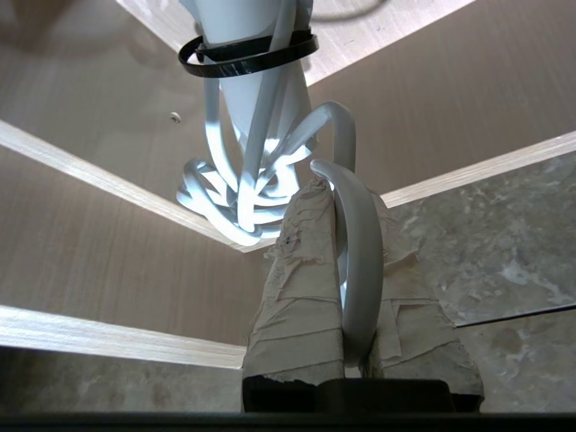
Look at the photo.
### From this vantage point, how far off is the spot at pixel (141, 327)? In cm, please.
23.1 centimetres.

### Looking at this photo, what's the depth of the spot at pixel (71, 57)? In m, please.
0.221 metres.

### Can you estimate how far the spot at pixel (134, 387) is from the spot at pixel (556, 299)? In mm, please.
471 millimetres.

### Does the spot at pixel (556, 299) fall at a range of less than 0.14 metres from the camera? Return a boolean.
False

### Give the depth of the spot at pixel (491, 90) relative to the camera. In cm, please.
22.6 centimetres.

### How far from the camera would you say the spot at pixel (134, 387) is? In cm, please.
49.3 centimetres.

